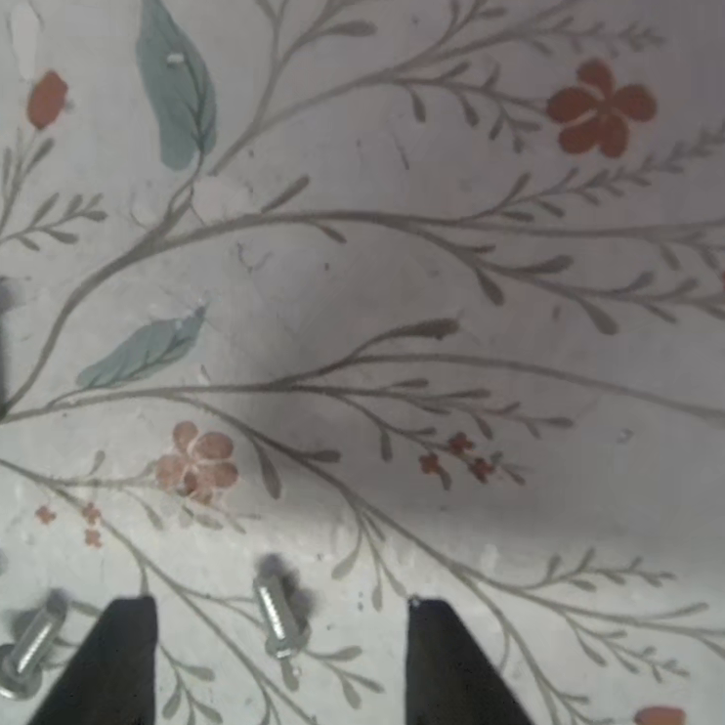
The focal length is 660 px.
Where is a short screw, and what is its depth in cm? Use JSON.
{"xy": [275, 602], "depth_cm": 12.2}
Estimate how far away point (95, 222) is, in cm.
11.9
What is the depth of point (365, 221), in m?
0.110
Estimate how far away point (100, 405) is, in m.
0.125
